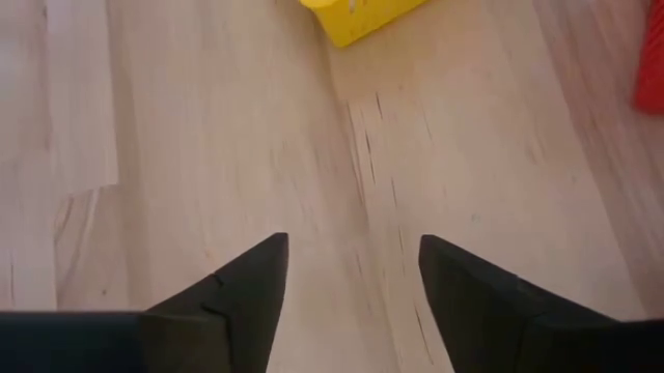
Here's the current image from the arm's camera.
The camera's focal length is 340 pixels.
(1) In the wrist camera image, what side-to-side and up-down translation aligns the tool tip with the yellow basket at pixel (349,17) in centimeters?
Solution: left 0.1, then up 7.7
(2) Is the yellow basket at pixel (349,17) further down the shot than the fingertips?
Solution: no
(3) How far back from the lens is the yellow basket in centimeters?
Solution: 16.8
